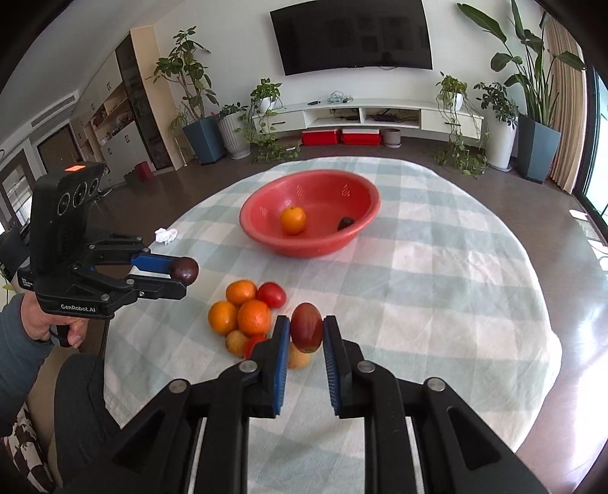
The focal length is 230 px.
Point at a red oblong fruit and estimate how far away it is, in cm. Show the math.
Location: (307, 326)
Edge pixels: (306, 302), (306, 353)
Size in the image = 353 − 302 = 51 px
True size ≈ 2.8 cm
Distance = focal length × true size ÷ size in the image = 230 × 2.8 ÷ 51 = 12.6 cm
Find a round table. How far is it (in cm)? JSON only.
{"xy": [436, 274], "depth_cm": 25.4}
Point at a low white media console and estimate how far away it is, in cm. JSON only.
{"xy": [364, 113], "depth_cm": 168.0}
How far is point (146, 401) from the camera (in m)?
0.189
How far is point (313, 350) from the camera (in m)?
0.118
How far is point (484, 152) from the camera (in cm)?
136.1
